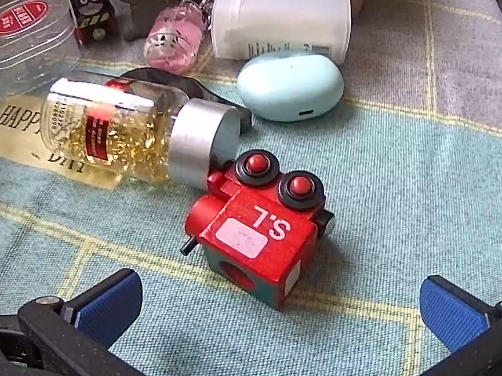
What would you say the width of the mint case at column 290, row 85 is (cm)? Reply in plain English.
The span of the mint case at column 290, row 85 from edge to edge is 5.8cm.
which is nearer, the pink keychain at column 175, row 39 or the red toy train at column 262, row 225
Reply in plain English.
The nearer to the camera, of the pink keychain at column 175, row 39 and the red toy train at column 262, row 225, is the red toy train.
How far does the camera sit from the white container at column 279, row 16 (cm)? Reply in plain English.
The z-distance from the camera to the white container at column 279, row 16 is 24.1cm.
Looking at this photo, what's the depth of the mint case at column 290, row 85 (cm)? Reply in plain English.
From the lens, the mint case at column 290, row 85 is about 22.3cm away.
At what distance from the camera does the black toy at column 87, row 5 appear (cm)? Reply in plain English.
Along the camera's viewing axis, the black toy at column 87, row 5 is 25.9cm out.
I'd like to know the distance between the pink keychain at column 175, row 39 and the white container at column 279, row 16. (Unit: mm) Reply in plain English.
Straight-line distance, the pink keychain at column 175, row 39 to the white container at column 279, row 16: 64mm.
